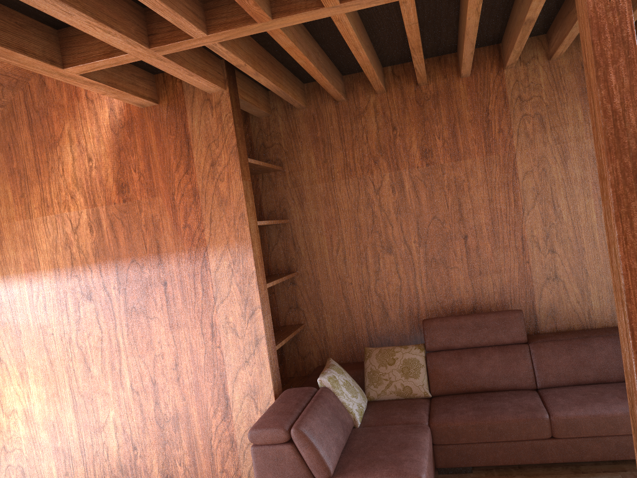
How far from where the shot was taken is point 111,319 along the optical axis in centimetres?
336

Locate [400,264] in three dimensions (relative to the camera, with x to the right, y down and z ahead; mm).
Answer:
(506, 156, 3805)

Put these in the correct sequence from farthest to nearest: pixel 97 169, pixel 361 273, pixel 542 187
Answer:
pixel 361 273, pixel 542 187, pixel 97 169

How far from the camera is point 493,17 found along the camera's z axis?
3.07m

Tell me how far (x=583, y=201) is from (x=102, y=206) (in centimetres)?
301

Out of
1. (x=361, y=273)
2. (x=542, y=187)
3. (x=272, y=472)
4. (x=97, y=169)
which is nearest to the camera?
(x=272, y=472)

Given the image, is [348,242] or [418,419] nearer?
[418,419]

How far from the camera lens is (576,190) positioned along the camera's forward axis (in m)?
3.54

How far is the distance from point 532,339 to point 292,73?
2.29 m

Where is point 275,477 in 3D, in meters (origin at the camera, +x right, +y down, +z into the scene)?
(-0.24, 1.10, 2.58)

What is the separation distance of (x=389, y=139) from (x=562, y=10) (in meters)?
1.28

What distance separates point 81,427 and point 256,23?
8.83ft

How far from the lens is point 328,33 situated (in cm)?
295

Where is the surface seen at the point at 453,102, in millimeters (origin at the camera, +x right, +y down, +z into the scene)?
(840, -930, 3671)

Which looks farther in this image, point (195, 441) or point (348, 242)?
point (348, 242)

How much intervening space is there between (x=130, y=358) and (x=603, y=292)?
3.00 metres

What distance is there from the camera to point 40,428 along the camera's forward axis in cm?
351

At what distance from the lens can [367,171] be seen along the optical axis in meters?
3.82

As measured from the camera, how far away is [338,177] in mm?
3865

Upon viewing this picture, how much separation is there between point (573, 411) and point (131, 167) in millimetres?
2818

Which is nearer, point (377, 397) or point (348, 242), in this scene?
point (377, 397)

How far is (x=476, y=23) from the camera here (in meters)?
2.61

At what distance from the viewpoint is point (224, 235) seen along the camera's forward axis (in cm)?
317
